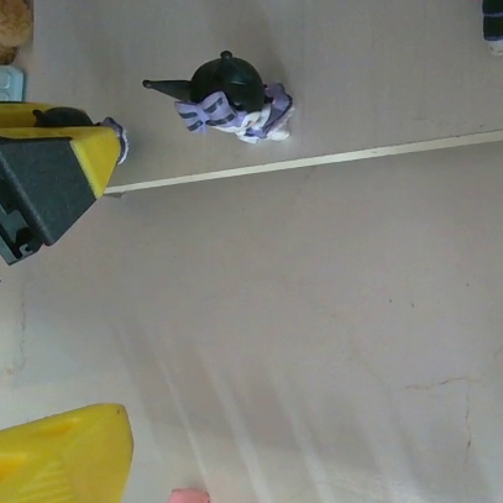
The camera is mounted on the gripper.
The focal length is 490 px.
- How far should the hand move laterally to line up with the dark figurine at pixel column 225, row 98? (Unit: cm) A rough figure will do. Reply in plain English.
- Lining my fingers up with the dark figurine at pixel column 225, row 98 takes a sideways move of 4 cm to the left.
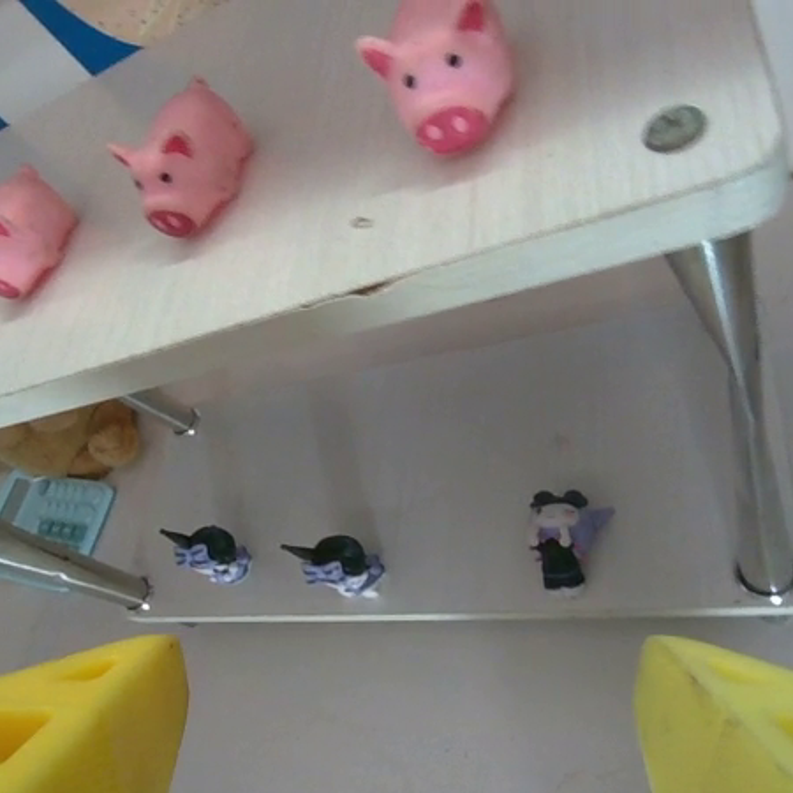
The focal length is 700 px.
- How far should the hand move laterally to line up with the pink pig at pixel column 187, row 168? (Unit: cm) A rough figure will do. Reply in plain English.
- Lining my fingers up with the pink pig at pixel column 187, row 168 takes a sideways move of 7 cm to the left.
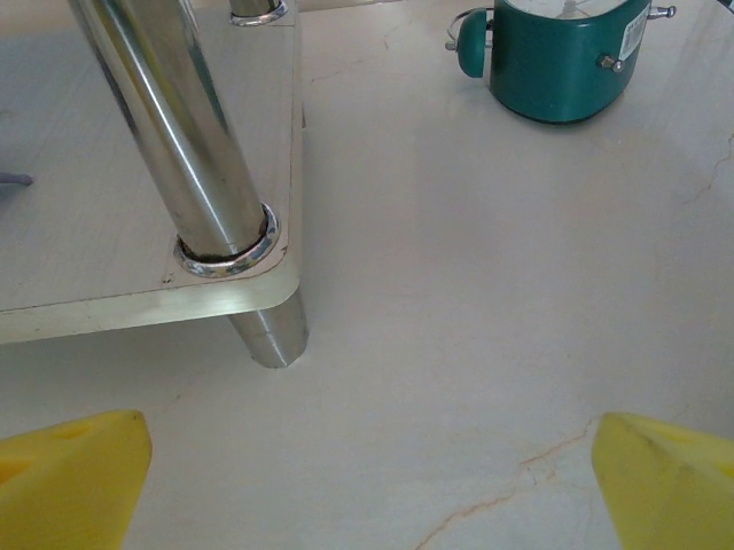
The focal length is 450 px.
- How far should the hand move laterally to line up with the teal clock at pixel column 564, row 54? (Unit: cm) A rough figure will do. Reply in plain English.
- Lining my fingers up with the teal clock at pixel column 564, row 54 takes a sideways move of 10 cm to the right.
